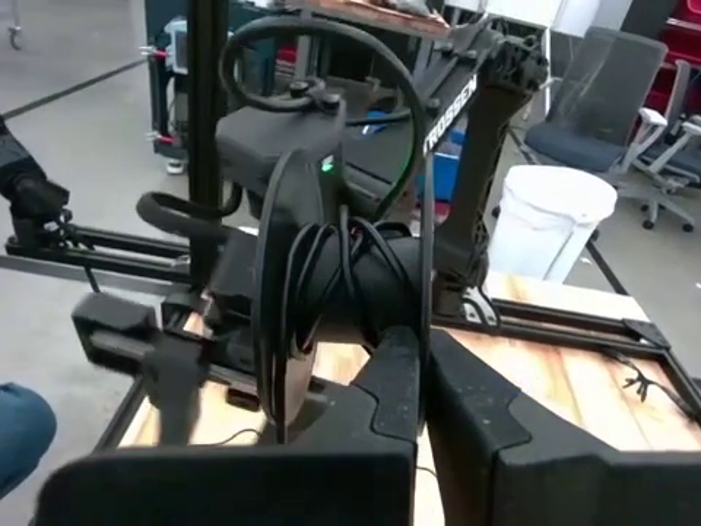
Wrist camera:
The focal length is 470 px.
> From the camera, how far is the point at x=390, y=138? Tell me briefly.
The depth is 0.37m.
> From where this photo was taken, how far away is the point at x=637, y=295? Tell me briefly.
2.44m from the camera.
> Please tell me the depth of the point at x=606, y=107 as seen from the camera. Tell me briefly.
2.70m or so.
> With the point at x=511, y=418 as zero, what's the depth of the point at x=10, y=78? Tell me briefly.
3.32m, approximately.
